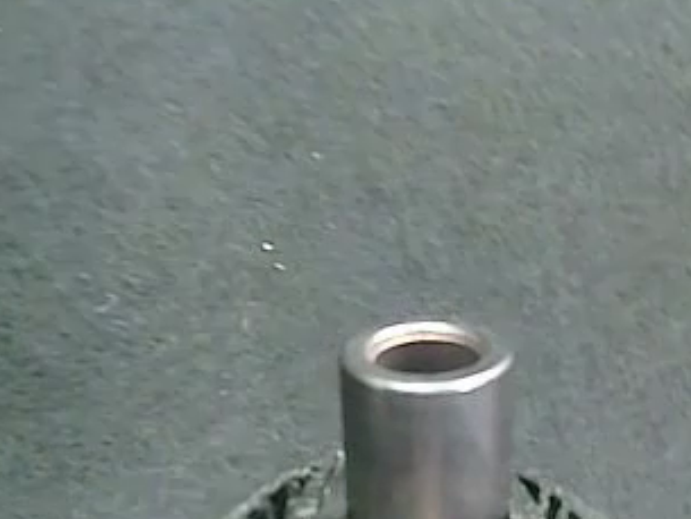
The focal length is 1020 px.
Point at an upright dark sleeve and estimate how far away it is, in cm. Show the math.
Pixel: (424, 436)
Edge pixels: (344, 495), (510, 493)
Span in the image = √((510 - 344)² + (495 - 493)²) = 166 px
Real span ≈ 1.9 cm
Distance from the camera = focal length · real span / span in the image = 1020 · 1.9 / 166 = 11.7 cm
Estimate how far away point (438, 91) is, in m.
0.197
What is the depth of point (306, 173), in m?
0.184
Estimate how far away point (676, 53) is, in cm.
22.3
